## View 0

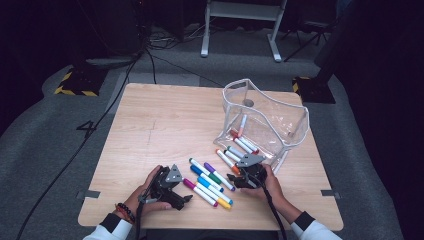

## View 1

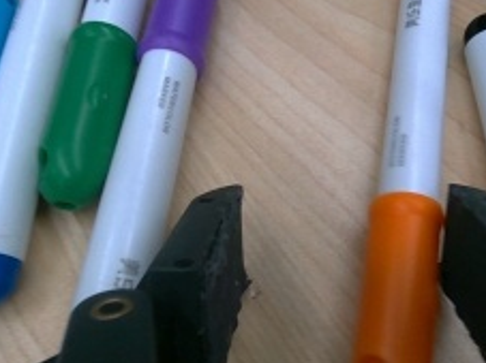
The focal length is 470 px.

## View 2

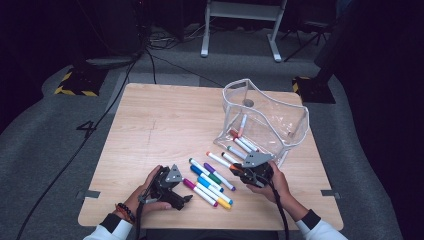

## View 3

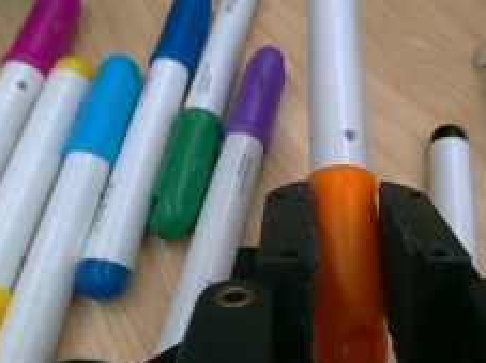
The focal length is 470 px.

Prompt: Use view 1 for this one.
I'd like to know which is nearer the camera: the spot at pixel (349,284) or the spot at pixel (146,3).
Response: The closer one is the spot at pixel (349,284).

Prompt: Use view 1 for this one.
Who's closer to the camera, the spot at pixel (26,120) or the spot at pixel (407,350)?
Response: The spot at pixel (407,350) is in front.

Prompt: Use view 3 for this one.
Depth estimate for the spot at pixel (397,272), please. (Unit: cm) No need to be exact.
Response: It's 8 cm away.

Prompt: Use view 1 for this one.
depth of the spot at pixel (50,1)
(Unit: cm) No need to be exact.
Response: That's 13 cm.

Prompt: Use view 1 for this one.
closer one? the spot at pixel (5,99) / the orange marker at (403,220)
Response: I'd say the orange marker at (403,220).

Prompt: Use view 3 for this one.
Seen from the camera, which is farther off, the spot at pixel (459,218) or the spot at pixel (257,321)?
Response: That's the spot at pixel (459,218).

